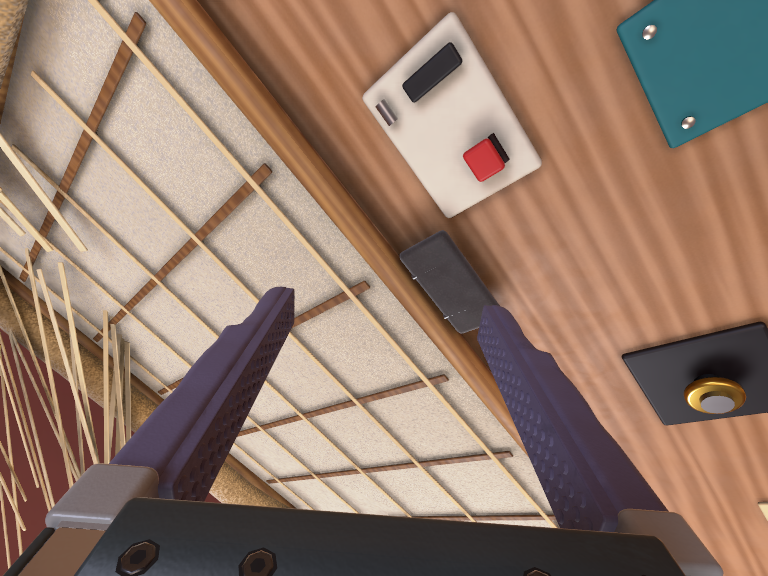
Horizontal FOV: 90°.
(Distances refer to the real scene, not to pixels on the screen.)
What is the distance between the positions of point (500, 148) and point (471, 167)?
2.8cm

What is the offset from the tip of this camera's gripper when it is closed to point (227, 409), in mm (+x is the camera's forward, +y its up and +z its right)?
(-72, -19, -41)

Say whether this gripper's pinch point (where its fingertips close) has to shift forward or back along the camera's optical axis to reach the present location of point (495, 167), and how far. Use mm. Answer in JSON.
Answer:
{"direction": "forward", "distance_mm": 152}

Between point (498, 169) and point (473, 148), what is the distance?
0.089 feet

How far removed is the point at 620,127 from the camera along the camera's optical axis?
0.980 feet

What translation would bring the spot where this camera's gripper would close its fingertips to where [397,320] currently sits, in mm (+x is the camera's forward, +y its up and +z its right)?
(306, -29, 15)

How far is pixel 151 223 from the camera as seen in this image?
518 millimetres

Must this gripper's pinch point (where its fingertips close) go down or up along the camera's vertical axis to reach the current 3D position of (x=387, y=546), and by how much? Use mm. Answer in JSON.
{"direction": "down", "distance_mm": 25}

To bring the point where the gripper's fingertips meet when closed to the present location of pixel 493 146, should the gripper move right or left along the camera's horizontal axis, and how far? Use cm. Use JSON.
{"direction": "right", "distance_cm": 8.8}

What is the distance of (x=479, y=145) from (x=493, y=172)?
2.5cm

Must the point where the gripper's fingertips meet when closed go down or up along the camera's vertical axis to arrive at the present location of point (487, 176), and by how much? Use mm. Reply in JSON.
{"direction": "up", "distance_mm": 106}

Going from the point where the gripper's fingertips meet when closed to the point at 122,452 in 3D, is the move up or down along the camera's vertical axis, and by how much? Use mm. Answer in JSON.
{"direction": "down", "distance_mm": 21}

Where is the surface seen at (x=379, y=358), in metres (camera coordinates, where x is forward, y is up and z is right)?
(0.528, -0.097, -0.006)

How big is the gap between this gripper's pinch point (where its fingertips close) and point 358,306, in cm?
30.5

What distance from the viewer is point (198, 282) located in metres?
0.560

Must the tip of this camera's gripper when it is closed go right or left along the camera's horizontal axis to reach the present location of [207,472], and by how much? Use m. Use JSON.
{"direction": "left", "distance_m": 0.041}

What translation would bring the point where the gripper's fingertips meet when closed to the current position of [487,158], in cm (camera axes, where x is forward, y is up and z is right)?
(15.0, 11.8, 8.4)

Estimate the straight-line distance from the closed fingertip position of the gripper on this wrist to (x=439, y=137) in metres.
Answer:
0.227

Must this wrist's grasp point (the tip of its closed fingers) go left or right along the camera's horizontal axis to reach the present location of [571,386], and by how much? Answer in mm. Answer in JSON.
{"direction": "right", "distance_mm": 53}

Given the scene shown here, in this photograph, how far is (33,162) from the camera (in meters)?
0.514
